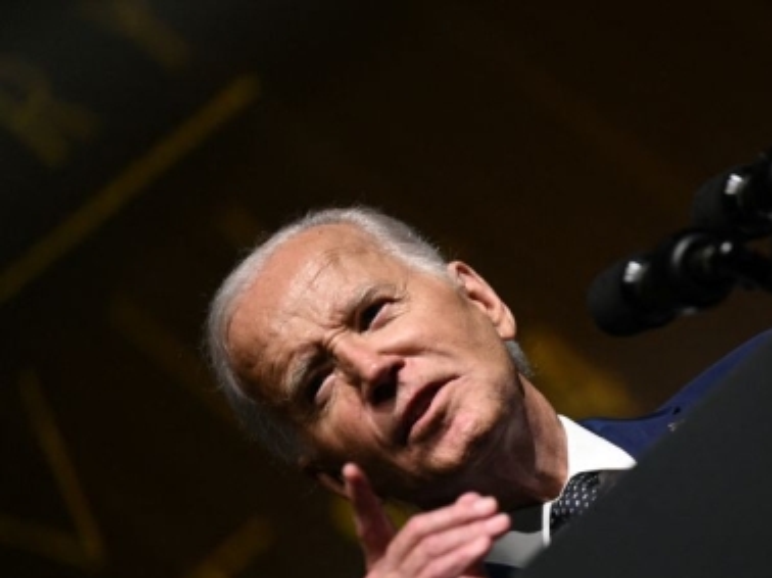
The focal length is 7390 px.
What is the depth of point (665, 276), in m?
6.220
